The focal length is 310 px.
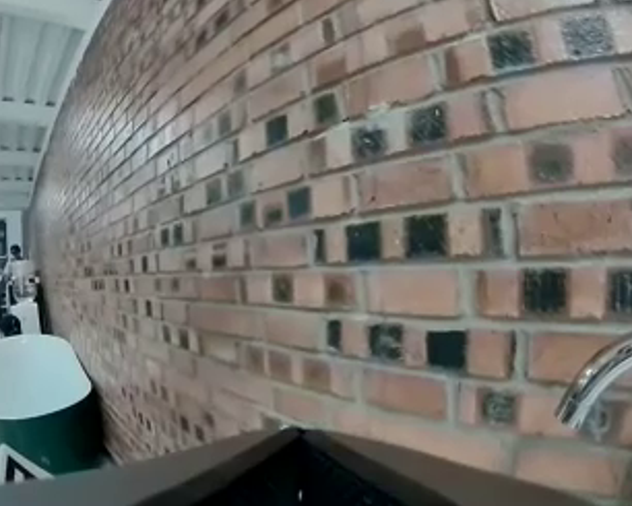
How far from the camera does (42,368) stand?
4.554 feet

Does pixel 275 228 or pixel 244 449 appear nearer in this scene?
pixel 244 449

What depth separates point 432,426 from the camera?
320mm

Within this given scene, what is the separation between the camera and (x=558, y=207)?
247 mm

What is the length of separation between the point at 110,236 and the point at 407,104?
1.08 metres

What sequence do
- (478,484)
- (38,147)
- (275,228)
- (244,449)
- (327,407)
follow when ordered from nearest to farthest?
(478,484), (244,449), (327,407), (275,228), (38,147)

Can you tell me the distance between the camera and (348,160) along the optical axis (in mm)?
386

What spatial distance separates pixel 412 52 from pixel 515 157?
17.0cm

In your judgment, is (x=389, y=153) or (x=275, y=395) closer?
(x=389, y=153)

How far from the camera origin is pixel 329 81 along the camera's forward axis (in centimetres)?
39.8

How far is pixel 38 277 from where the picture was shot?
3130 mm

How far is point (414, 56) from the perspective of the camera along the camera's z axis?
12.82 inches

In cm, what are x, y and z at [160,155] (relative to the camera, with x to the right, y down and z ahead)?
(-38.5, -24.7, 71.4)

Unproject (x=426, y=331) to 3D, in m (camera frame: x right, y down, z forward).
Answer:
(0.123, 0.086, 0.329)

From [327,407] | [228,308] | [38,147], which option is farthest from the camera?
[38,147]

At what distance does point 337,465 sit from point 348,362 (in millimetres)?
325

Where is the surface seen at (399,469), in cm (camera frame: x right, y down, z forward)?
(2.4, 6.0, 7.4)

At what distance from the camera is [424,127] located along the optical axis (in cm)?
32.5

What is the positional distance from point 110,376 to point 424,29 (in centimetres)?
154.0

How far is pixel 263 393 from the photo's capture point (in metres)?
0.50

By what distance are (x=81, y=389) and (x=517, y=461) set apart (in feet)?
6.18

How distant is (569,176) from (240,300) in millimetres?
486

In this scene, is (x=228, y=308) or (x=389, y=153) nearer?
(x=389, y=153)
